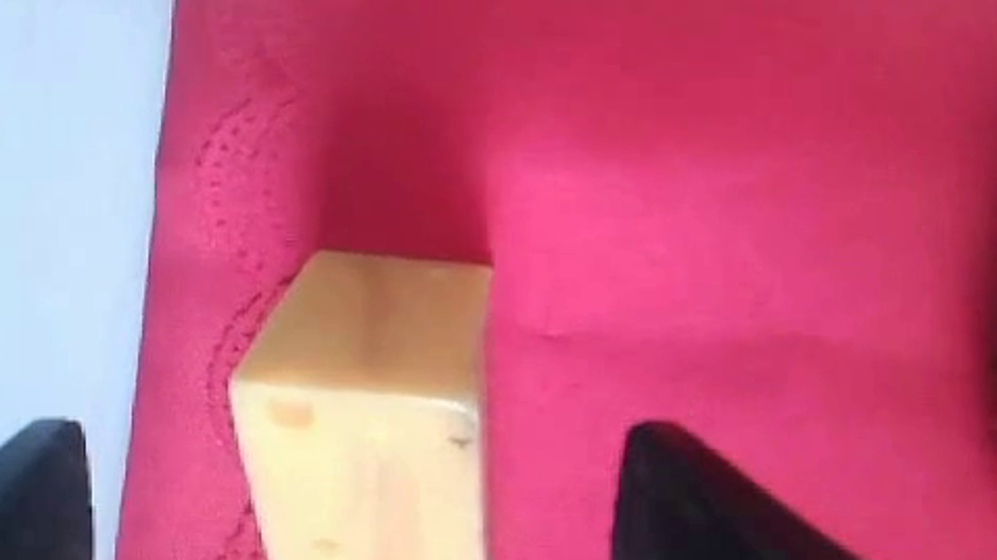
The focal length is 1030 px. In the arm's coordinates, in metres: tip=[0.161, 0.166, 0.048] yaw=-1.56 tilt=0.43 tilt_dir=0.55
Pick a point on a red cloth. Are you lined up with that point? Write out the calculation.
Red cloth: at (642, 28)
Going straight down, the gripper lands at: (392, 454)
Offset right in the picture: about 0.035 m
Offset up in the picture: about 0.066 m
Picture right, in the arm's axes = (cos(yaw), sin(yaw)) = (cos(-1.56), sin(-1.56)) = (0.011, -1.000)
Picture up, in the arm's axes = (-sin(yaw), cos(yaw)) = (1.000, 0.011)
Move = offset right * picture right + offset up * picture up = 0.035 * (0.011, -1.000) + 0.066 * (1.000, 0.011) = (0.066, -0.034) m
New position = tip + move = (0.161, 0.166) + (0.066, -0.034) = (0.227, 0.132) m
Length of the move = sqrt(0.066^2 + (-0.034)^2) = 0.074 m
Lined up (within 0.02 m)? 0.074 >= 0.02, so no
